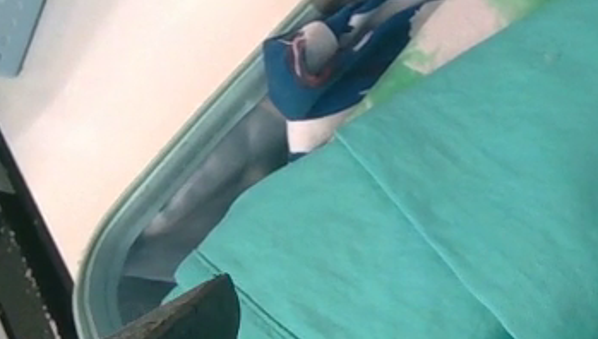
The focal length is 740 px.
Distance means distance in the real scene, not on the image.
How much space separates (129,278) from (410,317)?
0.239 metres

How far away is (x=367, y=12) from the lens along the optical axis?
32.3 cm

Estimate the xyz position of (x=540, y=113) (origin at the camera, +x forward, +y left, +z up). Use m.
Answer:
(0.207, -0.070, 0.016)

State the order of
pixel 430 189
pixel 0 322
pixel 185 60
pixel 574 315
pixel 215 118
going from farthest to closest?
pixel 0 322 → pixel 185 60 → pixel 215 118 → pixel 430 189 → pixel 574 315

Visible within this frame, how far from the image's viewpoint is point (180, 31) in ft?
1.935

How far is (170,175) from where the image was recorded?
394 mm

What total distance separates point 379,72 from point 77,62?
1.270 feet

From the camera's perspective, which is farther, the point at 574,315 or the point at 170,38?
the point at 170,38

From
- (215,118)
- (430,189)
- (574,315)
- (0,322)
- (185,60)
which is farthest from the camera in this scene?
(0,322)

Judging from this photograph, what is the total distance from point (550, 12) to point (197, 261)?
0.160 metres

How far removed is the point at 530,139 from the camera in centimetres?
20.5

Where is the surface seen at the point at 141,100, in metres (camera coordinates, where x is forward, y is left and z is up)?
(0.600, 0.115, 0.052)

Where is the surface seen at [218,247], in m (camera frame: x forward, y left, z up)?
(0.289, 0.029, -0.030)

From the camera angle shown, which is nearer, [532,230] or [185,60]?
[532,230]

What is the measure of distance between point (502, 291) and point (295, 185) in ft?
0.354

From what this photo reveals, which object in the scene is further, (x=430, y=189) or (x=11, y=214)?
(x=11, y=214)

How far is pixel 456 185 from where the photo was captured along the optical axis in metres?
0.216

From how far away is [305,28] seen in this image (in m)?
0.329

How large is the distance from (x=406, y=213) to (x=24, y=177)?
51.2cm

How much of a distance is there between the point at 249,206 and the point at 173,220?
12.8 centimetres

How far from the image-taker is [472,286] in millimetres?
193

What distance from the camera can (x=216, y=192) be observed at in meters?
0.411

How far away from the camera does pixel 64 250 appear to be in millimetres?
615
